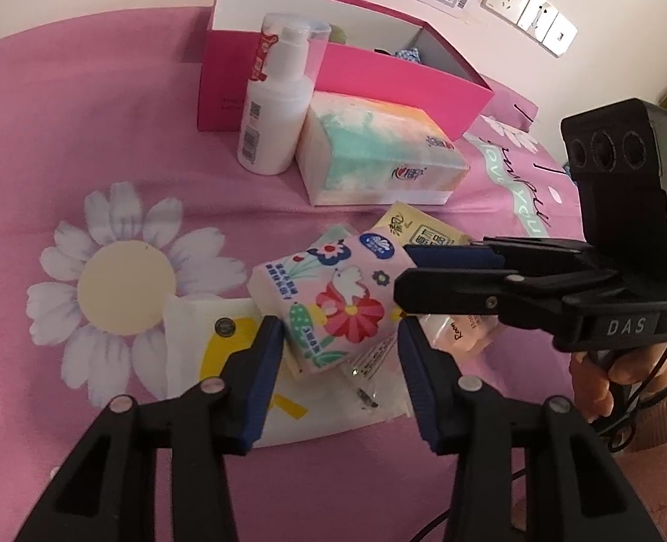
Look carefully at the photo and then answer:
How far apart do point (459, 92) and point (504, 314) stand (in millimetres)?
246

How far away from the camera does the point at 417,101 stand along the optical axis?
25.7 centimetres

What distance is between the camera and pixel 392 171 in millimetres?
207

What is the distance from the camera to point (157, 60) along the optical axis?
275mm

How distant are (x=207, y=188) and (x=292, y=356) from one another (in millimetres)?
126

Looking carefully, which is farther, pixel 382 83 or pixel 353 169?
pixel 382 83

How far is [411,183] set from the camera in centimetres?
22.4

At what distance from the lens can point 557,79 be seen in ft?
1.532

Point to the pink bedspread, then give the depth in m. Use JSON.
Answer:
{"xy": [95, 128], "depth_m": 0.194}

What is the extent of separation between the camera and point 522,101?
0.497 metres

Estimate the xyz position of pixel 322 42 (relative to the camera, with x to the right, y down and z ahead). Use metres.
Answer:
(-0.007, -0.141, 0.159)

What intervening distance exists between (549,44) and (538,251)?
0.571 meters

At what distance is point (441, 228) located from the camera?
0.205 meters

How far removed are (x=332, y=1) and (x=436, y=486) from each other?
46.6 centimetres

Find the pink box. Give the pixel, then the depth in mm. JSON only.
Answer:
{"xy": [403, 82], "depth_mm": 234}

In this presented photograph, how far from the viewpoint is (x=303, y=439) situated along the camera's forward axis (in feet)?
0.453

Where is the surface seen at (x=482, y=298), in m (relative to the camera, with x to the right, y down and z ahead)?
(0.057, 0.011, 0.113)

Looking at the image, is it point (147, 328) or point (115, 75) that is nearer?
point (147, 328)

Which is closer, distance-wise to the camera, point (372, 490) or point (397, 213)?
point (372, 490)
